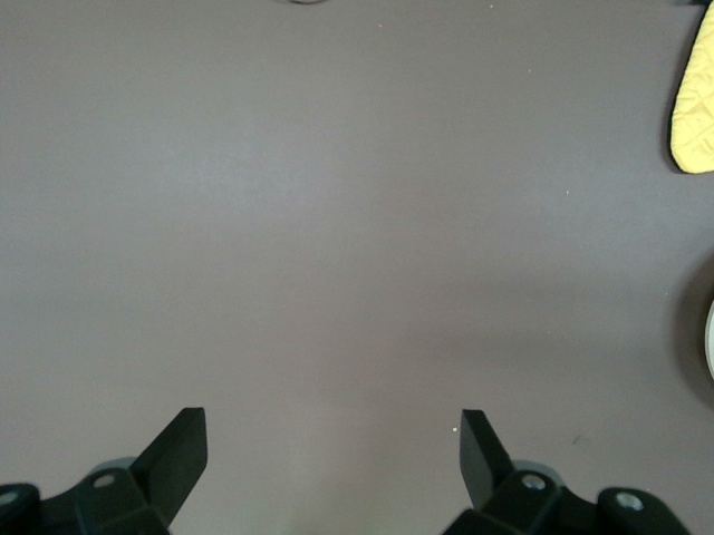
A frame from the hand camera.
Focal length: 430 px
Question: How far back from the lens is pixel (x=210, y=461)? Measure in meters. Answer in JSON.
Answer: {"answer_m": 0.700}

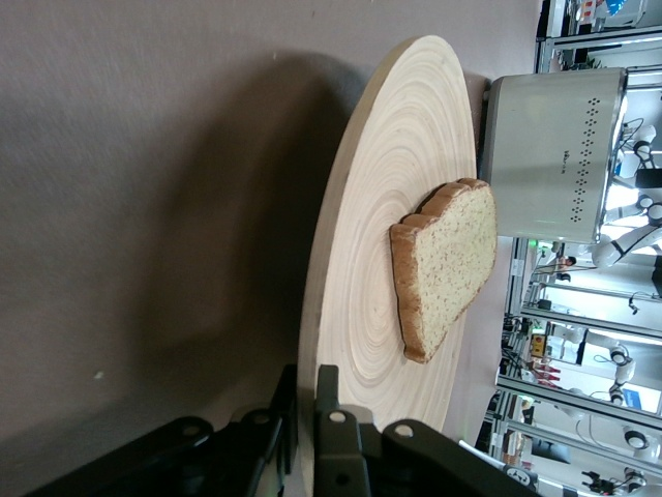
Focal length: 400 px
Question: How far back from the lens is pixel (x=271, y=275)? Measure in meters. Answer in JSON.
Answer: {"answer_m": 0.209}

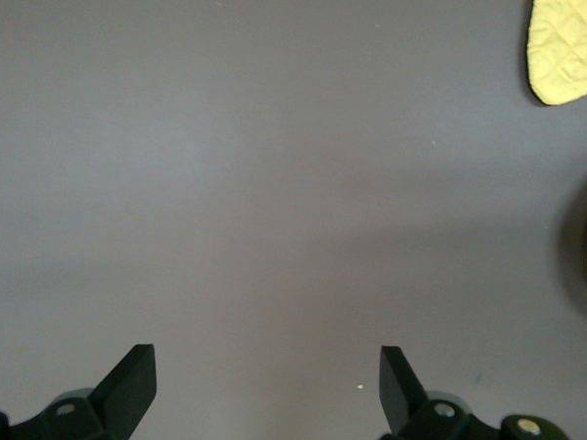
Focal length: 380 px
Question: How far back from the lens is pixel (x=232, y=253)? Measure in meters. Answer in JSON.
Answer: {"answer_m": 0.577}

